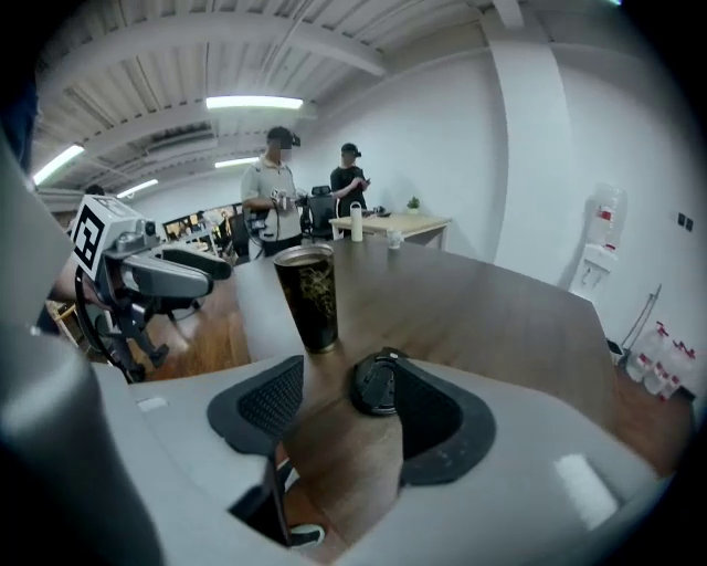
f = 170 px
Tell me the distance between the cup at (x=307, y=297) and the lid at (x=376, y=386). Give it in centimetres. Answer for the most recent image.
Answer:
roughly 14.1 cm
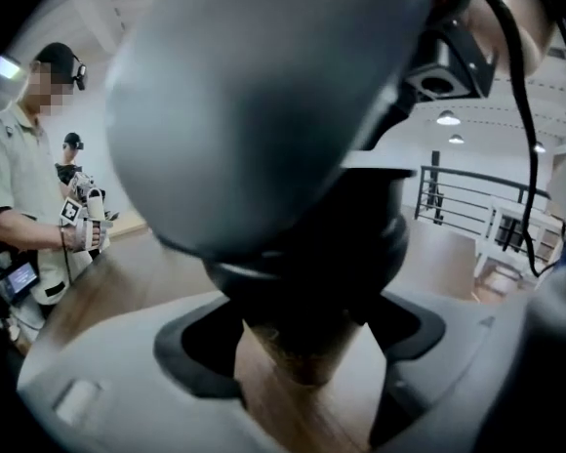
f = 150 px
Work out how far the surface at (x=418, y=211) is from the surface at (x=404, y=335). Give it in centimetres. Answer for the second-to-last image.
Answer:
roughly 194.5 cm
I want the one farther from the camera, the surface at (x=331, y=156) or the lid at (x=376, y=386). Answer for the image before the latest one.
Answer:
the surface at (x=331, y=156)
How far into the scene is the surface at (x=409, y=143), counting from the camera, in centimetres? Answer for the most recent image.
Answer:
roughly 287.3 cm
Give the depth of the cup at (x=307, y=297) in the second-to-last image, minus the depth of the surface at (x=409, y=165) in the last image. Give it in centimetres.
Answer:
-287.0 cm
